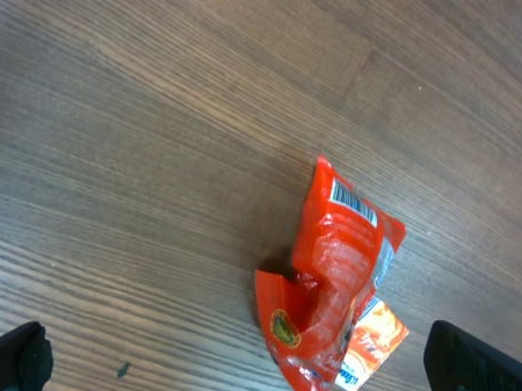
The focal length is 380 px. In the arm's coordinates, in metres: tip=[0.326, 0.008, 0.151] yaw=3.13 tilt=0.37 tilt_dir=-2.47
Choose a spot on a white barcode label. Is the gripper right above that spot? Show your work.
White barcode label: pixel (354, 207)
Where the gripper would land: (166, 205)
Gap right in the image ≈ 0.120 m
Gap up in the image ≈ 0.001 m
Image right, in the arm's axes = (cos(yaw), sin(yaw)) = (cos(3.13), sin(3.13)) = (-1.000, 0.012)
Image up, in the arm's axes = (-sin(yaw), cos(yaw)) = (-0.012, -1.000)
Move = gap right × image right + gap up × image up = 0.120 × (-1.000, 0.012) + 0.001 × (-0.012, -1.000) = (-0.120, 0.000) m
New position = tip + move = (0.326, 0.008) + (-0.120, 0.000) = (0.206, 0.008) m
Length of the move = √((-0.120)² + 0.000²) = 0.120 m
Lined up (within 0.02 m)? 0.120 ≥ 0.02, so no
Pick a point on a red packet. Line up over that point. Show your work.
Red packet: pixel (336, 261)
Where the gripper would land: (166, 205)
Gap right in the image ≈ 0.100 m
Gap up in the image ≈ -0.031 m
Image right, in the arm's axes = (cos(yaw), sin(yaw)) = (cos(3.13), sin(3.13)) = (-1.000, 0.012)
Image up, in the arm's axes = (-sin(yaw), cos(yaw)) = (-0.012, -1.000)
Move = gap right × image right + gap up × image up = 0.100 × (-1.000, 0.012) + (-0.031) × (-0.012, -1.000) = (-0.100, 0.032) m
New position = tip + move = (0.326, 0.008) + (-0.100, 0.032) = (0.226, 0.040) m
Length of the move = √((-0.100)² + 0.032²) = 0.105 m
Lined up to begin with (within 0.02 m)? 0.105 ≥ 0.02, so no
